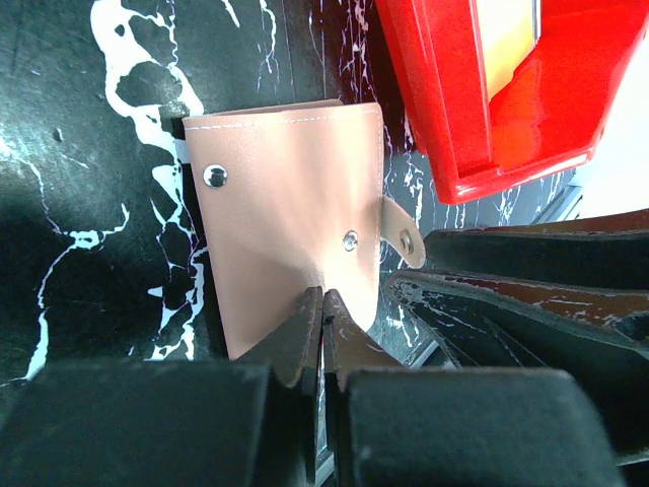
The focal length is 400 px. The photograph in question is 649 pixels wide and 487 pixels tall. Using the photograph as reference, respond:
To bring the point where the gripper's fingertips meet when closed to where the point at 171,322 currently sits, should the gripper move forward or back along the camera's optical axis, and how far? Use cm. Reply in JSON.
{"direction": "back", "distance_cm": 2.6}

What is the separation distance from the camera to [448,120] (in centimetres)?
16.1

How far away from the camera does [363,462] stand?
31 millimetres

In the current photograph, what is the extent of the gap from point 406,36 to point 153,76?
0.09 meters

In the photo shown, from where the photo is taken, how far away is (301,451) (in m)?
0.06

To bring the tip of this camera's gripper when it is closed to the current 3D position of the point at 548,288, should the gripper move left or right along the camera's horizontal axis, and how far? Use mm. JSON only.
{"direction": "right", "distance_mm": 65}

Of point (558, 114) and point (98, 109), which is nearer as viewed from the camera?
point (98, 109)

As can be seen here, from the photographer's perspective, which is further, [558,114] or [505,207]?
[505,207]

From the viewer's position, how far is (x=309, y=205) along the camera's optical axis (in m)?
0.14

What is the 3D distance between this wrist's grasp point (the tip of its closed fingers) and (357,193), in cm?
4.3

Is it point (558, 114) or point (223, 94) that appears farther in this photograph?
point (558, 114)

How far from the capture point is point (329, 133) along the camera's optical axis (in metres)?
0.14

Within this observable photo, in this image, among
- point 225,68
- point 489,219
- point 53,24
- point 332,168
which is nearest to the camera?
point 53,24

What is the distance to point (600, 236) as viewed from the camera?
0.12 m

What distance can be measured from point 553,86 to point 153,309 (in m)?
0.22

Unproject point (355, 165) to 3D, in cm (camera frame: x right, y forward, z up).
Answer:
(1.1, 15.0, 3.1)

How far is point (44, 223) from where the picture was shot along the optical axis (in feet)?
0.30

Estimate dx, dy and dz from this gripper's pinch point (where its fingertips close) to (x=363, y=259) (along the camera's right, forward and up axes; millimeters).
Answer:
(18, 20, 14)

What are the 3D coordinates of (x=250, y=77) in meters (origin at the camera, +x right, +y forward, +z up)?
(-0.024, 0.127, 0.055)

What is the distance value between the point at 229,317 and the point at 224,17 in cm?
9.2

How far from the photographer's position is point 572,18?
236 millimetres

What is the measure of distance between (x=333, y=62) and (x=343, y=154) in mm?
39

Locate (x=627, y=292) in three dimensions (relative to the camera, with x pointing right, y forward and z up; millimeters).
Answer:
(77, 100, -12)

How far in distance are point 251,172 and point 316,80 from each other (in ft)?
0.17

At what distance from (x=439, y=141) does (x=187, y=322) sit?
0.12 m

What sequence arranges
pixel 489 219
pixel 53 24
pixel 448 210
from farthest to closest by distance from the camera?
1. pixel 489 219
2. pixel 448 210
3. pixel 53 24

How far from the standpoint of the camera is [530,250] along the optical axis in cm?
13.7
